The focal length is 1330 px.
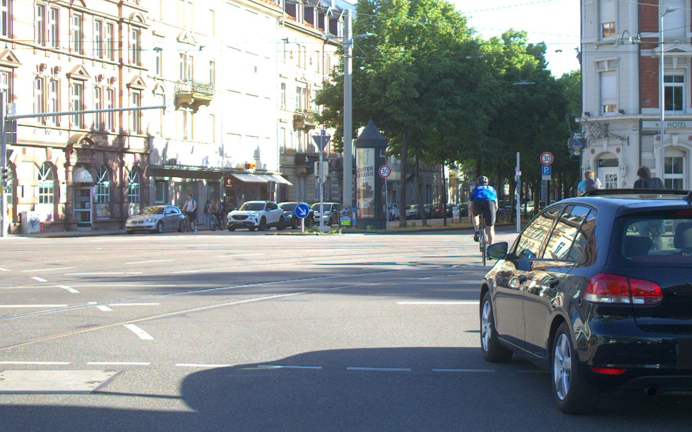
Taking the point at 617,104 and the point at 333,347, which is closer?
the point at 333,347

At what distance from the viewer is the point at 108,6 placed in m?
70.9

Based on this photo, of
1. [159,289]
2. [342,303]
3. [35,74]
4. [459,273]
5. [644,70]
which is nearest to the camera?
[342,303]

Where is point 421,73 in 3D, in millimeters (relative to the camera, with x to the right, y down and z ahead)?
(3759, -7040, 65968)

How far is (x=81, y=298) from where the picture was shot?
17386 millimetres

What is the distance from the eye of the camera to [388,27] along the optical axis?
69.5 metres

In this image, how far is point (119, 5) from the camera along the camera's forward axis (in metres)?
72.1

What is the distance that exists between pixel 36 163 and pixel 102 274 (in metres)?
42.2

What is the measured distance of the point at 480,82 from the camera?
69370 millimetres

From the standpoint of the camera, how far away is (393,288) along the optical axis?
19.0 m

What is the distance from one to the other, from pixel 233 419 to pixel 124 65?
6585 centimetres

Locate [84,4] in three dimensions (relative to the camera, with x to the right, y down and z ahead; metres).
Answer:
(-13.33, -10.77, 67.98)

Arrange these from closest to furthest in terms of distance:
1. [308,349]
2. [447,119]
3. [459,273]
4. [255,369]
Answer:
[255,369], [308,349], [459,273], [447,119]

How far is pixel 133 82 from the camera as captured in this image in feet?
241

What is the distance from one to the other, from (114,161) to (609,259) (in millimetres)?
64601

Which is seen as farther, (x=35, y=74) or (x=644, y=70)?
(x=35, y=74)

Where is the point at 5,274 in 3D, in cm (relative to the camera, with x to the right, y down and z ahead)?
(-581, 99, 2272)

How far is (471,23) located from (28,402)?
6221cm

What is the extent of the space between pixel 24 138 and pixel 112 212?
45.0ft

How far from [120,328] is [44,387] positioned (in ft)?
14.2

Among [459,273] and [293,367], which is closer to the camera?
[293,367]

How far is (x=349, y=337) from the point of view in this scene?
13241 mm

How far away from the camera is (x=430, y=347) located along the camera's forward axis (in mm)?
12490
